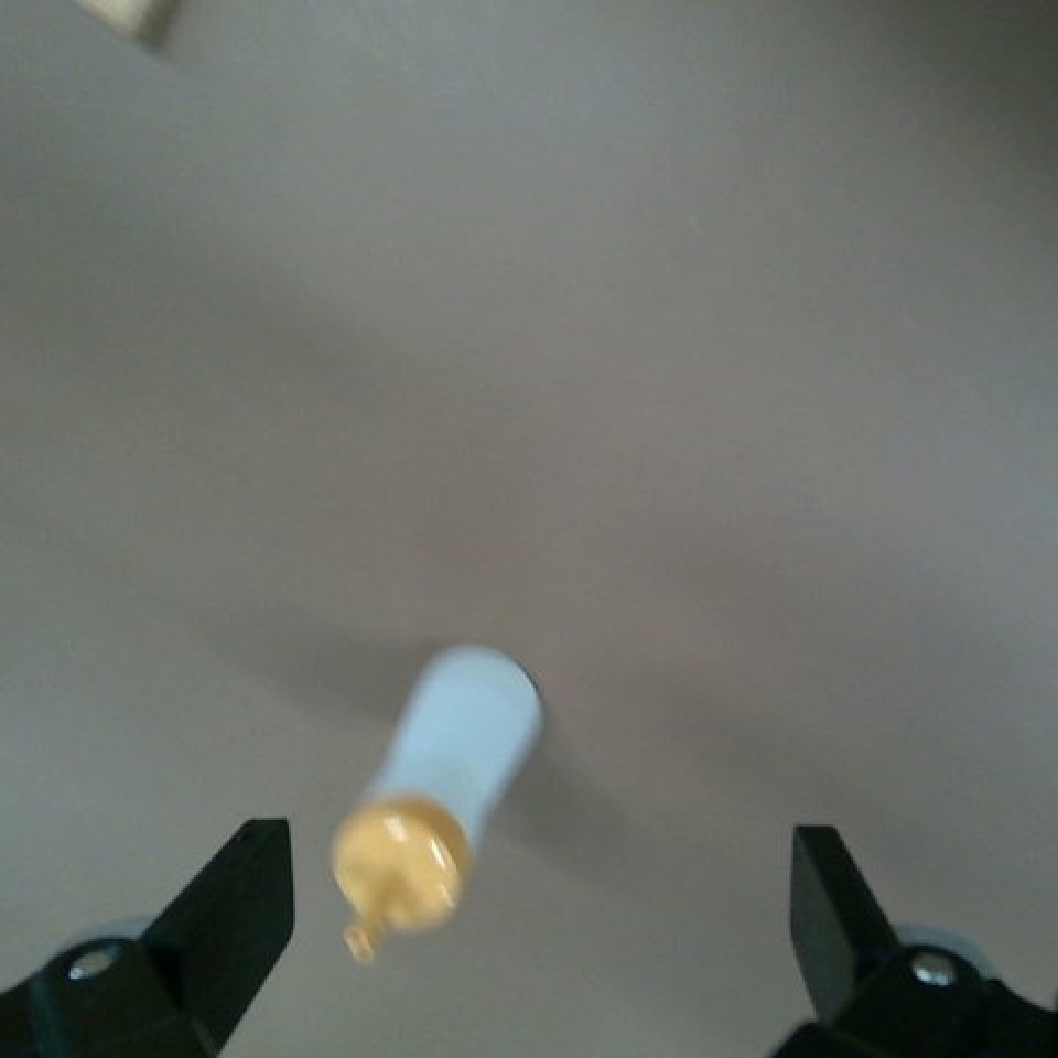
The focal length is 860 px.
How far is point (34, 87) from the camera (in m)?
0.430
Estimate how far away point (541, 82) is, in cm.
40.8
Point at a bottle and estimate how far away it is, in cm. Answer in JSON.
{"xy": [406, 847], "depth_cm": 34.9}
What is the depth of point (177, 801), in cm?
53.7
